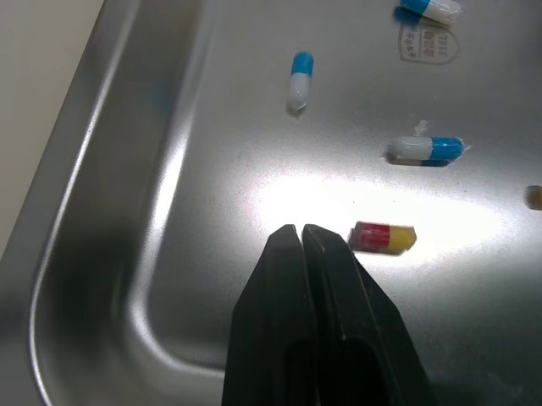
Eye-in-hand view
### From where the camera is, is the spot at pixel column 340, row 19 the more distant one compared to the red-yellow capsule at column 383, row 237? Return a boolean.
True

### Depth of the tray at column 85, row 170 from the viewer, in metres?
0.09 metres.

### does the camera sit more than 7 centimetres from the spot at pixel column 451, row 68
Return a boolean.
True

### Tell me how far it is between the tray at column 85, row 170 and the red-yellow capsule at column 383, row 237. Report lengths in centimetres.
9 centimetres.

